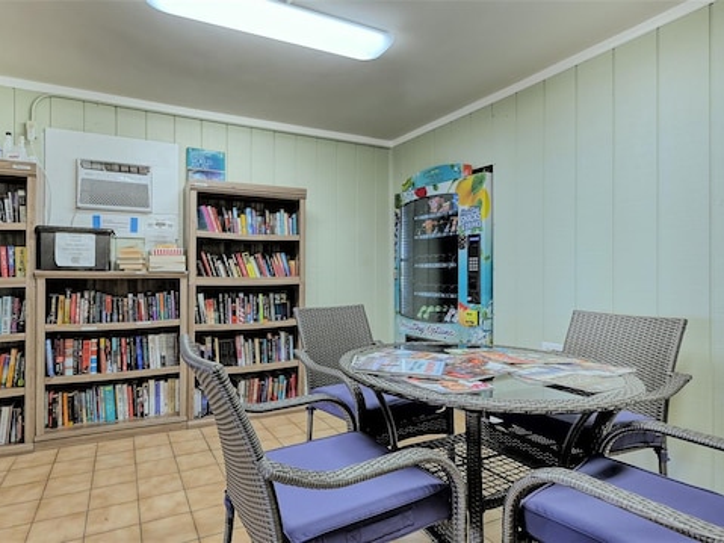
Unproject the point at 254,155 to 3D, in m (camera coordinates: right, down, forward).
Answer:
(-0.98, -1.05, 3.65)

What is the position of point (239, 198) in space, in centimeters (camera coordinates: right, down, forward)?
(-108, -64, 353)

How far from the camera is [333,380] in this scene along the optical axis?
2468 millimetres

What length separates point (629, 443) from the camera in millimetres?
1912

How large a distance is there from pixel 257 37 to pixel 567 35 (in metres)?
1.79

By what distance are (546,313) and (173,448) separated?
2.71 m

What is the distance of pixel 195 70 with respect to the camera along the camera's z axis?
2.69 meters

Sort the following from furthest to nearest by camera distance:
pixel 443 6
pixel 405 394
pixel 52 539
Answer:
pixel 443 6 > pixel 52 539 > pixel 405 394

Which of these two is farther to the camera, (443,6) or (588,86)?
(588,86)

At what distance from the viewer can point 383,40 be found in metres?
2.29

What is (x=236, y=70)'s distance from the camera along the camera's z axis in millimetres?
2718

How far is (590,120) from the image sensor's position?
277 centimetres

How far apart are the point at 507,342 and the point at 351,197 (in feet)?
6.51

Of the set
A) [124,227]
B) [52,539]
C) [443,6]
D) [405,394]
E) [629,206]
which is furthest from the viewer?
[124,227]

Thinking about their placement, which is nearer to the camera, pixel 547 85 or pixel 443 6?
pixel 443 6

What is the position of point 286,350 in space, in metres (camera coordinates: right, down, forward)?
(-0.67, 0.68, 3.54)

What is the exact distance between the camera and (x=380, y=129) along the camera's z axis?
13.2 feet

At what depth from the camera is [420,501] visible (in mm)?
1239

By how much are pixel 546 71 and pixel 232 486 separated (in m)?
3.12

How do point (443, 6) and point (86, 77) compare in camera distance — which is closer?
point (443, 6)

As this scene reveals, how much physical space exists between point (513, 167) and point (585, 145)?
520mm

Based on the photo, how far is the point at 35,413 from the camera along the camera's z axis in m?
2.49

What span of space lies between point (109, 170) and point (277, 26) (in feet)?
6.00
